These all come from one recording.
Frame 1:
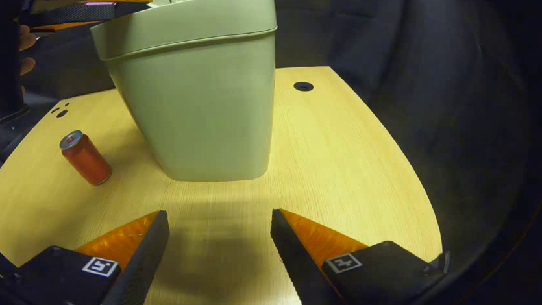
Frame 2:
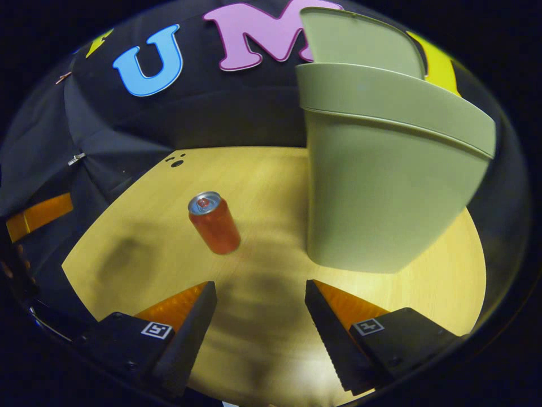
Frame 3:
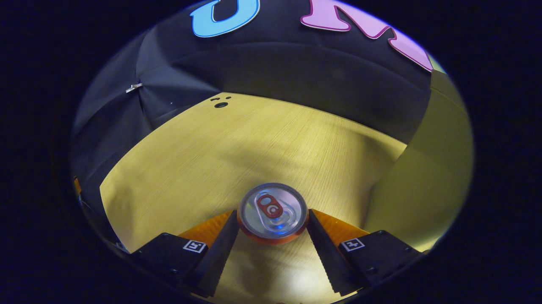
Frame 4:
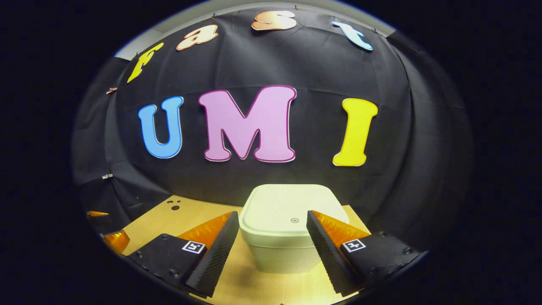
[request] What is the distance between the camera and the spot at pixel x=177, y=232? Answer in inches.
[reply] About 16.2 inches
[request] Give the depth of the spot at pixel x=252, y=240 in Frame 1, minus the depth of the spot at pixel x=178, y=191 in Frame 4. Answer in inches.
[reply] -15.5 inches
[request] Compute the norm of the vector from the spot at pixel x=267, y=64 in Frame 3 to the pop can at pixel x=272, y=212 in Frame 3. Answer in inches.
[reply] About 17.6 inches
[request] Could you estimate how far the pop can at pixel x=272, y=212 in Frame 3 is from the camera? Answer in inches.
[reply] About 3.7 inches
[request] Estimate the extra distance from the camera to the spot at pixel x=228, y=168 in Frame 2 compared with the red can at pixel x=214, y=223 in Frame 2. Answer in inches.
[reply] About 11.6 inches
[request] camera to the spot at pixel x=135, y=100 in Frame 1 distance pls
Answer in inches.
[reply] About 7.6 inches
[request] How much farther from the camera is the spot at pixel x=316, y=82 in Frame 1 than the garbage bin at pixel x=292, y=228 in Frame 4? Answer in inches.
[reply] 14.5 inches
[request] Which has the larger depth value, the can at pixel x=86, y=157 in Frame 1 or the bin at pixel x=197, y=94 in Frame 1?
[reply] The can
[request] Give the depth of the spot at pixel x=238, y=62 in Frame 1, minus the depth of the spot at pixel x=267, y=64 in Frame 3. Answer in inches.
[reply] -6.3 inches
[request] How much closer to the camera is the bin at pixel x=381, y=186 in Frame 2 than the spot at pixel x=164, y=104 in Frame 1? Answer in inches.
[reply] 2.6 inches
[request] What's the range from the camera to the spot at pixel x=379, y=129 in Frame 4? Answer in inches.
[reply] About 16.0 inches
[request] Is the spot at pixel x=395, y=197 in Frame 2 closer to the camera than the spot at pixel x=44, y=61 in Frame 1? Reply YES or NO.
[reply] YES
